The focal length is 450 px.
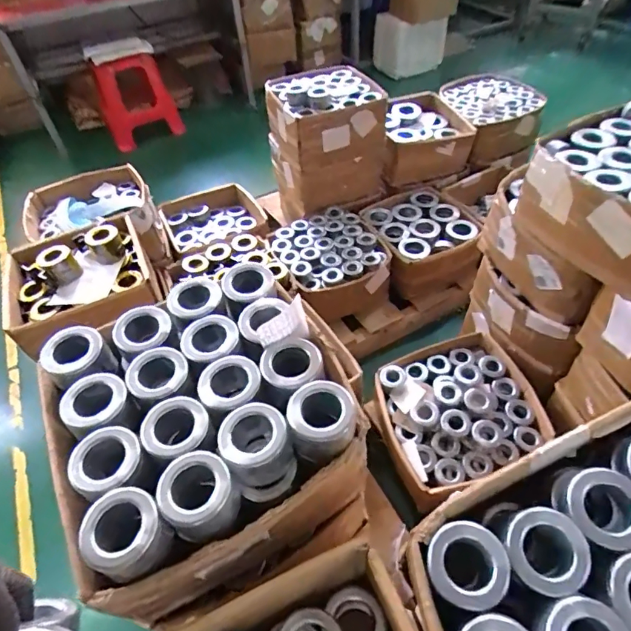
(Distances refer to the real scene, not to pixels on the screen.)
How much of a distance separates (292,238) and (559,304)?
32.40 inches

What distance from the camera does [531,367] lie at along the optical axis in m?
1.153

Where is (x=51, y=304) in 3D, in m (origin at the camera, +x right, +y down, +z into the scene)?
(-0.635, -0.027, 1.086)

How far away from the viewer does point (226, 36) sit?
2.401 metres

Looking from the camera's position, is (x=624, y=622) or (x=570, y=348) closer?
(x=624, y=622)

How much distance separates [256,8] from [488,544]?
8.283 feet

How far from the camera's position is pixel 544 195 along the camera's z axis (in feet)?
2.957

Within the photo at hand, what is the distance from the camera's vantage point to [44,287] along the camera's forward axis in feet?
3.620

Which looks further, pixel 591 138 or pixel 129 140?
pixel 129 140

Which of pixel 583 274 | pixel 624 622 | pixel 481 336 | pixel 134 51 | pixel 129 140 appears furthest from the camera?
pixel 129 140

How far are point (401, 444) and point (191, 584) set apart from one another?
64.3 centimetres

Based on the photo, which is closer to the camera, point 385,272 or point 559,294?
point 559,294

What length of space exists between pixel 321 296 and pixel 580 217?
2.374ft

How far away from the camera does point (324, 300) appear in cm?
137.6

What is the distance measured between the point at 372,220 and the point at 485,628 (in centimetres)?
135.8

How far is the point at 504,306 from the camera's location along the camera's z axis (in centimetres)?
114.6

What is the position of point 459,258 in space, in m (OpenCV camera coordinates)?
(0.512, -0.201, 1.604)

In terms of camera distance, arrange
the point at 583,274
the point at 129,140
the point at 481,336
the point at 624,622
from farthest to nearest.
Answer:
the point at 129,140, the point at 481,336, the point at 583,274, the point at 624,622

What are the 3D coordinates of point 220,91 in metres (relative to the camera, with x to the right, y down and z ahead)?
(-0.557, -1.310, 2.639)

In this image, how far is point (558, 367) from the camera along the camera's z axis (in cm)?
109.0

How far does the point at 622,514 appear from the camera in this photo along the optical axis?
0.429 m

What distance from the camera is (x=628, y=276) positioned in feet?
2.602

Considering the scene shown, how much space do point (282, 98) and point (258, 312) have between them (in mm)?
1101
